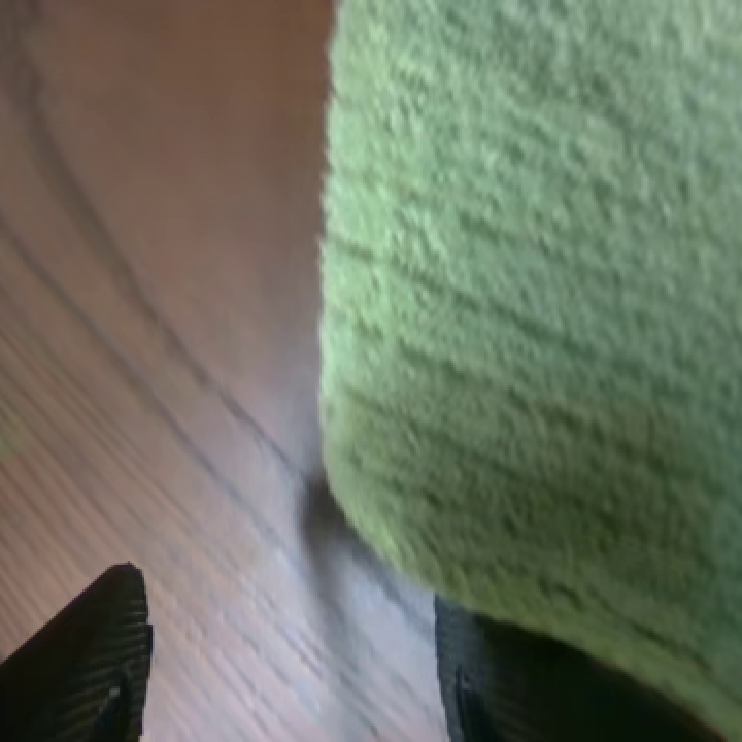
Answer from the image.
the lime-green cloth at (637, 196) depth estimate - 76 millimetres.
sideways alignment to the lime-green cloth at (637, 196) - Right: 41 millimetres.
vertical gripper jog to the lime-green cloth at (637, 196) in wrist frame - Up: 57 millimetres.
